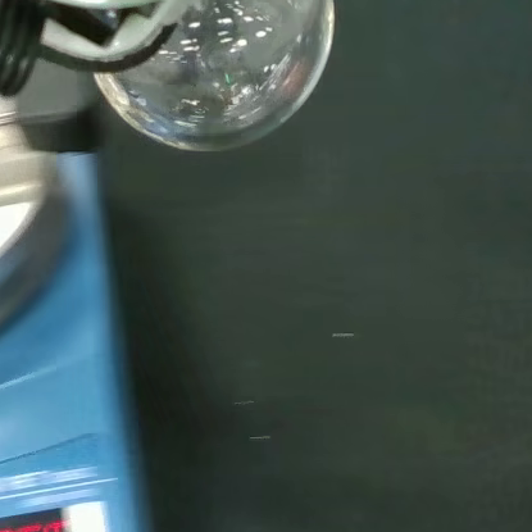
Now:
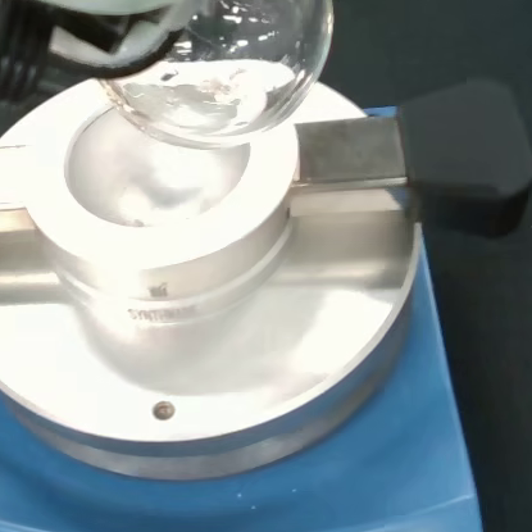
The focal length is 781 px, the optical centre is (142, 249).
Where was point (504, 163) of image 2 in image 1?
[77, 95]
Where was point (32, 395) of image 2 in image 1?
out of view
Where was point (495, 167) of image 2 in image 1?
[71, 98]
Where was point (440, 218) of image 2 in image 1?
[49, 144]
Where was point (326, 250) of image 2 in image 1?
out of view
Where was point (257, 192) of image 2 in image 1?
out of view
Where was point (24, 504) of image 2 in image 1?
out of view
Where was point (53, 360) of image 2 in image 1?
out of view
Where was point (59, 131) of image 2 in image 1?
out of view
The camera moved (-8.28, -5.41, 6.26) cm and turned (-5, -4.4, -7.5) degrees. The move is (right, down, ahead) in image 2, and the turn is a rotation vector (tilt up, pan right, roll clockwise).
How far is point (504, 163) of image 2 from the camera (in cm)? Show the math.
In image 1: (77, 95)
Lens distortion: small
Corrected for the turn = (77, 95) rotated by (5, 4.4, 7.5) degrees = (162, 20)
Disparity in x = 162 - 504 = -342 px
Pixels from centre = 162 - 142 = 20 px
Depth = (focal length × move right - pixels from centre × move ahead) / disparity = (781 × (-8.28) - 20 × 6.26) / (-342) = (-6466.68 - 125.2) / (-342) = -6591.88 / (-342) = 19.3 cm
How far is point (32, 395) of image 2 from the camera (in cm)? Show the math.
In image 1: out of view, so can't triangulate
Depth ≈ 21.0 cm
